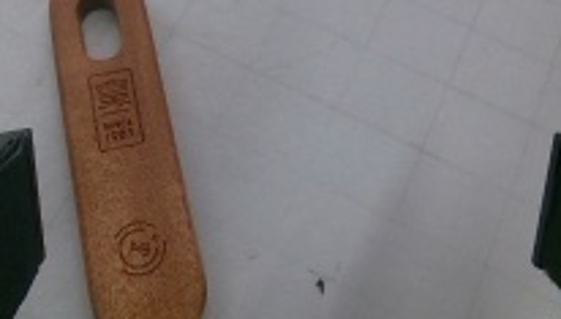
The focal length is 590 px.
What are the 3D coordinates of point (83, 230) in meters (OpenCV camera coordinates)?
(-0.045, 0.016, 0.131)

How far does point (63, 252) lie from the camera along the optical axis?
0.444 feet

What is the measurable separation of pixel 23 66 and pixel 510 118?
128mm

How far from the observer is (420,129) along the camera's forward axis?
0.509ft

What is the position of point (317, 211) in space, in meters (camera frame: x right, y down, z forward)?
(0.008, 0.012, 0.145)

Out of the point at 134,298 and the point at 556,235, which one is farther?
the point at 134,298

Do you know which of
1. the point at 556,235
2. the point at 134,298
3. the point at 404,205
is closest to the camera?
the point at 556,235

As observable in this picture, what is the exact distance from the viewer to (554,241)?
0.100 meters

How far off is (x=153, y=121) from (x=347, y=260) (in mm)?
57

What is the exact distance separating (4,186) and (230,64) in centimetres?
8.2

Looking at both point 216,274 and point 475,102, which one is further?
point 475,102

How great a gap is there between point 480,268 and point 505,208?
0.055 feet

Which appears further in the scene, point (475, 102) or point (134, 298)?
point (475, 102)

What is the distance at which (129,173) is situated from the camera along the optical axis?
136 millimetres

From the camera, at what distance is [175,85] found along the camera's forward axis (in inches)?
5.96

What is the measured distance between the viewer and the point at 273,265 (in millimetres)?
140

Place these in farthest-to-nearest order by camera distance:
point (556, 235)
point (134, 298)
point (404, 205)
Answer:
point (404, 205) → point (134, 298) → point (556, 235)

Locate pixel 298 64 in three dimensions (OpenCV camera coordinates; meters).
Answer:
(0.004, -0.025, 0.157)

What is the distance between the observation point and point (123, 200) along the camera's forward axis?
134mm

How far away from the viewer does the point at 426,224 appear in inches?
5.80

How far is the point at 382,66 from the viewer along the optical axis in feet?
0.524

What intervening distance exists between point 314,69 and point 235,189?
0.039 metres

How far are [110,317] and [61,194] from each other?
1.31 inches
